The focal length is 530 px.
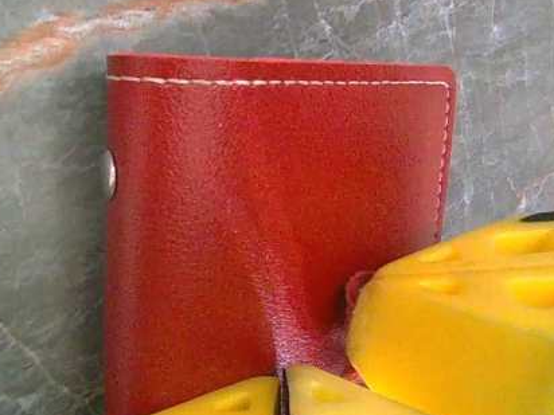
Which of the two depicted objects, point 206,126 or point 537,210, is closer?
point 206,126

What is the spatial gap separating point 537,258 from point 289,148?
0.144ft

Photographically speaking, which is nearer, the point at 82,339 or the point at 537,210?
the point at 82,339

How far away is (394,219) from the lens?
0.10 meters

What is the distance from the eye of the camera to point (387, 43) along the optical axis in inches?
4.57

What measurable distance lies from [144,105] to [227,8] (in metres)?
0.03

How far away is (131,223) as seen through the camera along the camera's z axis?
0.07 m

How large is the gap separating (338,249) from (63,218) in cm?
4.6

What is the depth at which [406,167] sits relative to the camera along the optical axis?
103 mm

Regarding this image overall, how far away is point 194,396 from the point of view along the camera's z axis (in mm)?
83

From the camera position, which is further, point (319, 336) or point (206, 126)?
point (319, 336)

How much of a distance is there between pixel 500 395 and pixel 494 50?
0.11 metres

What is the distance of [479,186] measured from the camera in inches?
6.03

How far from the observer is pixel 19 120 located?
0.233 ft

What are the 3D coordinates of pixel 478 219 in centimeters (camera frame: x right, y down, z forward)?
(5.9, 0.4, 15.6)

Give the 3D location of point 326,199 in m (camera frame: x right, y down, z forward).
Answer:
(0.008, -0.001, 0.091)

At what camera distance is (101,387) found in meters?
0.09
